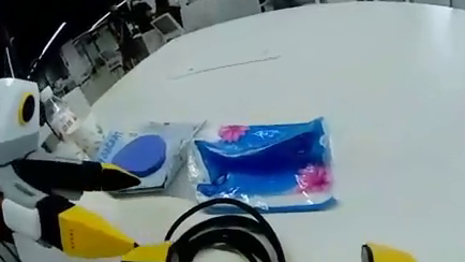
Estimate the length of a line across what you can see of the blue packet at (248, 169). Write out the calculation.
True size ≈ 13.4 cm
Endpoints: (190, 174), (330, 163)
Size in pixels = √((330 − 190)² + (174 − 163)²) = 140 px
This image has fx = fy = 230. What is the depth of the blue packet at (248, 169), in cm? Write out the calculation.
Depth = focal length × true size ÷ size in pixels = 230 × 13.4 ÷ 140 = 22.0 cm
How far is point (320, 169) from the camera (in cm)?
20.0
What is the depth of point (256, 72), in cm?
40.3
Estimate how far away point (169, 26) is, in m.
2.49
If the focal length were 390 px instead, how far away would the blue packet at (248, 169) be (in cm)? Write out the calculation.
Depth = focal length × true size ÷ size in pixels = 390 × 13.4 ÷ 140 = 37.3 cm
